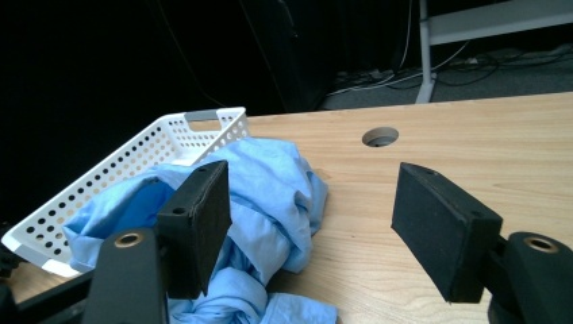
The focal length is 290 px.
<question>Depth to the spot at pixel (452, 47), please.
[A] 248.2 inches
[B] 34.1 inches
[C] 128.1 inches
[D] 66.1 inches</question>
<answer>D</answer>
<question>Depth reading at the spot at pixel (395, 34)?
[A] 15.3 inches
[B] 32.9 inches
[C] 71.1 inches</question>
<answer>C</answer>
<question>Quick one: depth of the spot at pixel (50, 80)?
[A] 22.4 inches
[B] 41.5 inches
[C] 12.1 inches</question>
<answer>B</answer>
<question>Which one is less deep in the scene, the spot at pixel (370, 212) or the spot at pixel (304, 196)?
[A] the spot at pixel (304, 196)
[B] the spot at pixel (370, 212)</question>
<answer>A</answer>
<question>Please compute the straight-line distance between the spot at pixel (452, 47) and the spot at pixel (304, 196).
[A] 141.9 inches
[B] 72.7 inches</question>
<answer>B</answer>
<question>how far away is the spot at pixel (422, 130) from the camera in this shot
[A] 15.5 inches
[B] 23.0 inches
[C] 7.0 inches
[D] 10.4 inches</question>
<answer>A</answer>
<question>Give me the depth of the spot at pixel (560, 127).
[A] 12.6 inches
[B] 24.9 inches
[C] 35.0 inches
[D] 17.7 inches</question>
<answer>A</answer>
<question>From the spot at pixel (50, 80), how far is the spot at pixel (422, 130)?
[A] 49.3 inches
[B] 32.5 inches
[C] 21.4 inches
[D] 74.9 inches</question>
<answer>A</answer>
